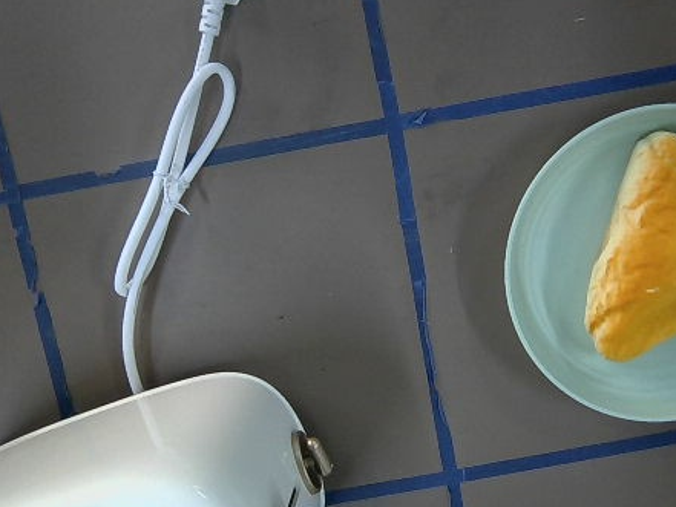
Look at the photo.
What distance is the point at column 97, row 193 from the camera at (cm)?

46.7 cm.

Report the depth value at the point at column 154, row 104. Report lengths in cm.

45.8 cm.

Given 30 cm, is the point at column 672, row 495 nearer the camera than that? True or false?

False.

